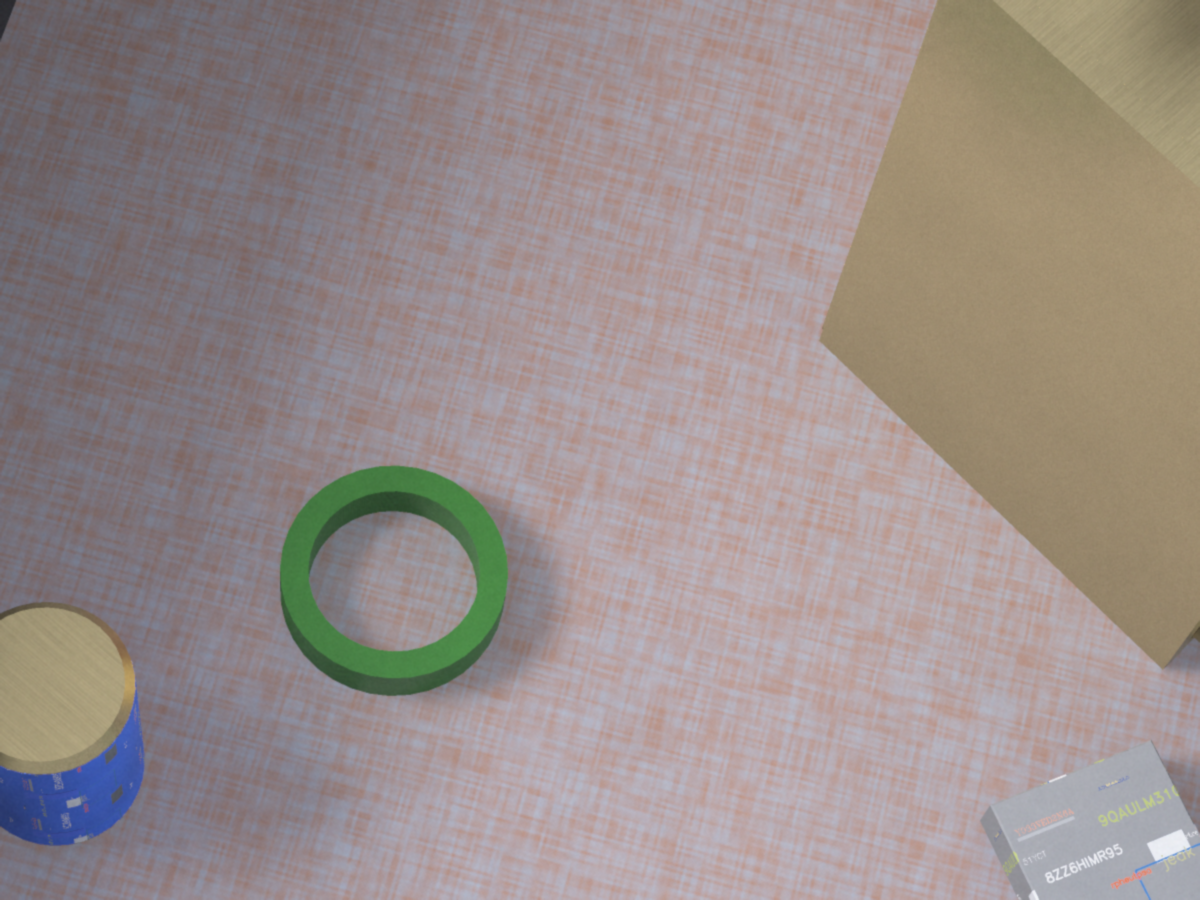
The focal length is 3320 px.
Input: In terms of depth, which comes first from the camera: the can at 65,725 or the spot at pixel 820,5? Reply in plain English.
Output: Of the can at 65,725 and the spot at pixel 820,5, the camera is closer to the can at 65,725.
Input: How far away does the spot at pixel 1069,564 sit from the point where this was shot? Reply in plain English.
Output: Looking through the camera, the spot at pixel 1069,564 is about 1.51 m away.
Input: What's the as-the-crow-flies distance from the spot at pixel 779,870 to the can at 65,725? Reply in plain English.
Output: Measured in 3D, the distance from the spot at pixel 779,870 to the can at 65,725 is 0.33 m.
Input: I'd like to know the distance between the spot at pixel 287,612 and the spot at pixel 192,195. Reply in plain English.
Output: The 3D distance between the spot at pixel 287,612 and the spot at pixel 192,195 comes to 0.22 m.
Input: Based on this photo, what's the distance between the spot at pixel 820,5 and the spot at pixel 1069,564? Reply in plain English.
Output: The spot at pixel 1069,564 lies at a distance from the spot at pixel 820,5 of about 0.31 m.
